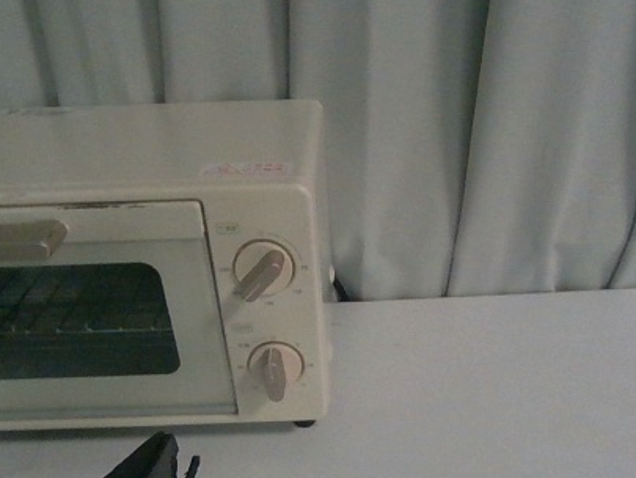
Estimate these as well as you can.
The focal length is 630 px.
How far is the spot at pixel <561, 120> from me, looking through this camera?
Approximately 51.1 centimeters.

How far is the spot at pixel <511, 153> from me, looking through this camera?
Approximately 52.3 centimeters.

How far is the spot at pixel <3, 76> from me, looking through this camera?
Approximately 54.0 centimeters.

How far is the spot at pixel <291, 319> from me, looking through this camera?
Approximately 39.8 centimeters.

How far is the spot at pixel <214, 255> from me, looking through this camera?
Approximately 38.1 centimeters.

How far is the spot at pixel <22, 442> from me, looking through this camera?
Approximately 46.6 centimeters.

